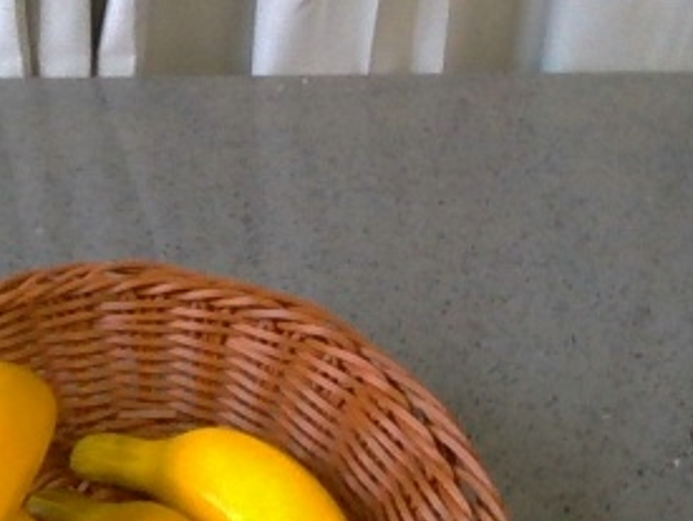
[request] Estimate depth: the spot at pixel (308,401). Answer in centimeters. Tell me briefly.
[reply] Seen from the camera, the spot at pixel (308,401) lies at a depth of 35.8 cm.
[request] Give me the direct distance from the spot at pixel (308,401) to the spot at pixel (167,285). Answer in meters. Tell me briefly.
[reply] The distance from the spot at pixel (308,401) to the spot at pixel (167,285) is 0.066 m.
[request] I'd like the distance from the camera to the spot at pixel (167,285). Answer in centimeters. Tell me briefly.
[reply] The spot at pixel (167,285) appears at a camera distance of 36.6 cm.
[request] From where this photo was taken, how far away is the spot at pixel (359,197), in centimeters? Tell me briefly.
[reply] The spot at pixel (359,197) has a depth from the camera of 54.1 cm.
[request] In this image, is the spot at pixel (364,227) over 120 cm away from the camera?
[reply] no
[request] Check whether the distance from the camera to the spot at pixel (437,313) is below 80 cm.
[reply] yes
